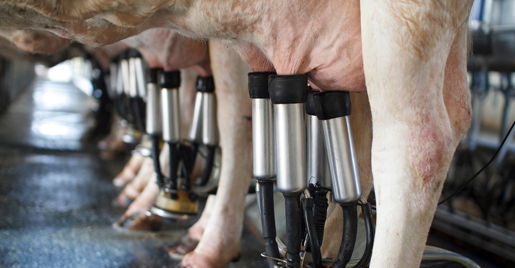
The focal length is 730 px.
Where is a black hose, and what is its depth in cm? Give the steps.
Location: (174, 169)
Edges: (173, 199), (174, 142)
Size in pixels = sqrt((174 - 173)^2 + (199 - 142)^2) = 57 px
Physical size: about 12.6 cm
Depth = focal length * physical size / size in pixels = 730 * 12.6 / 57 = 161.4 cm
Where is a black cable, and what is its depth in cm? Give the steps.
Location: (208, 164)
Edges: (202, 185), (213, 145)
Size in pixels = sqrt((213 - 202)^2 + (185 - 145)^2) = 41 px
Physical size: about 9.3 cm
Depth = focal length * physical size / size in pixels = 730 * 9.3 / 41 = 165.6 cm
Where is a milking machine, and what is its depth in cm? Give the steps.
Location: (186, 150)
Edges: (177, 218), (197, 77)
Size in pixels = sqrt((197 - 177)^2 + (218 - 77)^2) = 142 px
Physical size: about 31.8 cm
Depth = focal length * physical size / size in pixels = 730 * 31.8 / 142 = 163.5 cm
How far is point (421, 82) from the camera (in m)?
1.076
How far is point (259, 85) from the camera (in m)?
1.184
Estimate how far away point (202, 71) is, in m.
1.629
